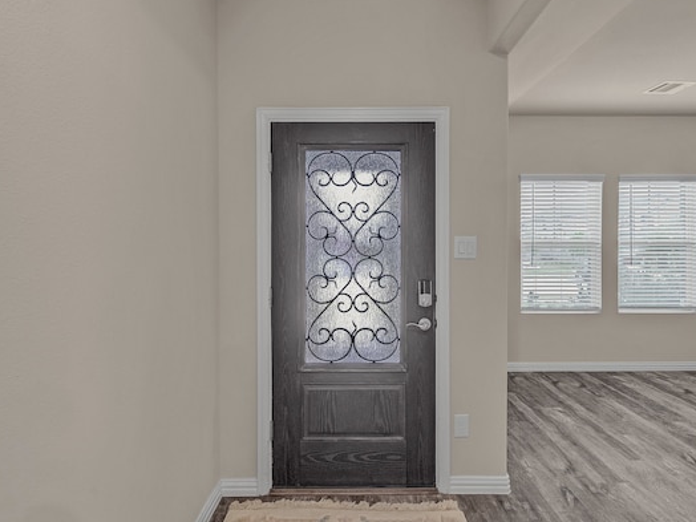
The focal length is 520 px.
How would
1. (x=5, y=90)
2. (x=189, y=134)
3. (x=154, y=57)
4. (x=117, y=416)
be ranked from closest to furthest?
(x=5, y=90), (x=117, y=416), (x=154, y=57), (x=189, y=134)

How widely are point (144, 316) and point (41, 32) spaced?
96 centimetres

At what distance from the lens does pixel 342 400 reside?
2861 millimetres

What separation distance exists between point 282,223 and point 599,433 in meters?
2.75

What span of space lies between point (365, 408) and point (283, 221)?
3.67 ft

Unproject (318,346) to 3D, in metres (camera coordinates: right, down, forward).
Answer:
(-0.16, 0.47, 2.87)

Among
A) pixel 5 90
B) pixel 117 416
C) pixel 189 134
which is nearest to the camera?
pixel 5 90

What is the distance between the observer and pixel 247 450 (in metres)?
2.84

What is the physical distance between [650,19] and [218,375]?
130 inches

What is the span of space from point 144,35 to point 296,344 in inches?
66.3

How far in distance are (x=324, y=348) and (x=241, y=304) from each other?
52 cm

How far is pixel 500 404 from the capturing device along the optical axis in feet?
9.31

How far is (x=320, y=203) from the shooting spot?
2.85 m

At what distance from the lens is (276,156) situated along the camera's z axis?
9.27 ft

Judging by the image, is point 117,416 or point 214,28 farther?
point 214,28

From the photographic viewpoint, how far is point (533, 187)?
5.46 metres

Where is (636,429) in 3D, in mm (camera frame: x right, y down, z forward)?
(2115, 1235, 3818)

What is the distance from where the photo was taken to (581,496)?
9.14 ft

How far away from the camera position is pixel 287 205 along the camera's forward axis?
2.83m

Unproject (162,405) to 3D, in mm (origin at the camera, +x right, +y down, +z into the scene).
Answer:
(-716, 559, 2013)

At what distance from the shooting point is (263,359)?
283 cm

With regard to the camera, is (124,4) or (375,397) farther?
(375,397)
